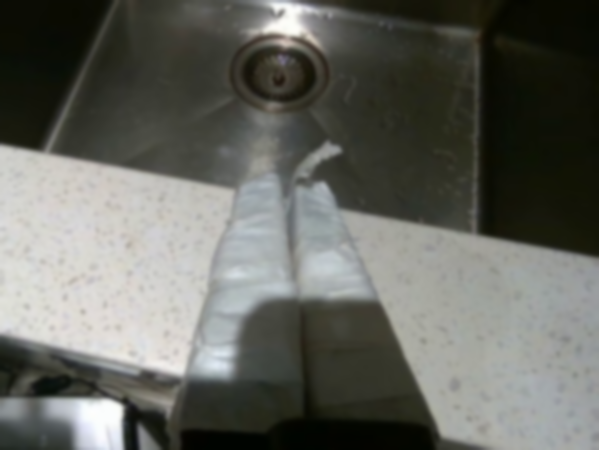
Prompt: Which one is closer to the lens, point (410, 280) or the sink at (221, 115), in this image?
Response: point (410, 280)

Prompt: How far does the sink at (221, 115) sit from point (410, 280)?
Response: 36.5 cm

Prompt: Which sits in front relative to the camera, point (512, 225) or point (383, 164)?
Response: point (512, 225)

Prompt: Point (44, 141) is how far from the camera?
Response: 48.7 cm

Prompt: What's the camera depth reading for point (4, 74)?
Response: 40.6 cm

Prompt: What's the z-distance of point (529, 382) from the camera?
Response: 21.3 cm

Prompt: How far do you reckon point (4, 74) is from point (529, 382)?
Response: 46.8 cm

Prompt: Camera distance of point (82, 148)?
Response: 50.0 cm

